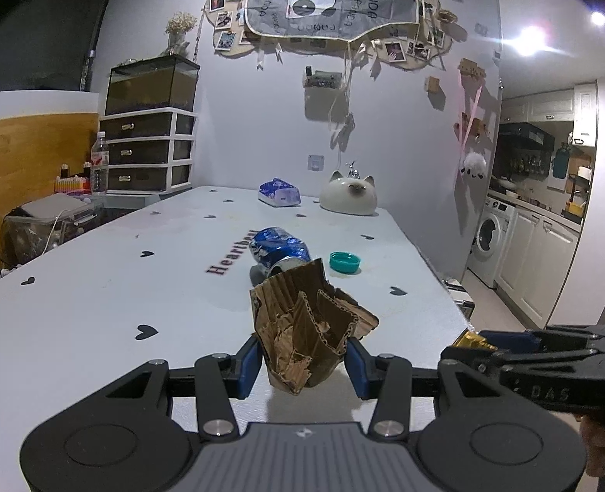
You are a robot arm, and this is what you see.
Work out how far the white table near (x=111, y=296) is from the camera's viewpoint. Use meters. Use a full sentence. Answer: The range from the camera to the white table near (x=111, y=296) is 0.296 meters.
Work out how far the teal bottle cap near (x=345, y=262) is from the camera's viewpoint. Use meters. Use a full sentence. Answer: The range from the camera to the teal bottle cap near (x=345, y=262) is 0.475 meters.
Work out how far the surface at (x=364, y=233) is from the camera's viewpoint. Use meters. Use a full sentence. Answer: The range from the camera to the surface at (x=364, y=233) is 0.678 meters.
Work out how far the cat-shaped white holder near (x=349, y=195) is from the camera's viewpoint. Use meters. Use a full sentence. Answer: The range from the camera to the cat-shaped white holder near (x=349, y=195) is 0.827 meters.
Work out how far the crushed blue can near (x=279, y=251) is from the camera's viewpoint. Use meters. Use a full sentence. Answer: The range from the camera to the crushed blue can near (x=279, y=251) is 0.348 meters.
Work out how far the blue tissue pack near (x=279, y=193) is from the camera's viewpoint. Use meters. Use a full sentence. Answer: The range from the camera to the blue tissue pack near (x=279, y=193) is 0.820 meters.
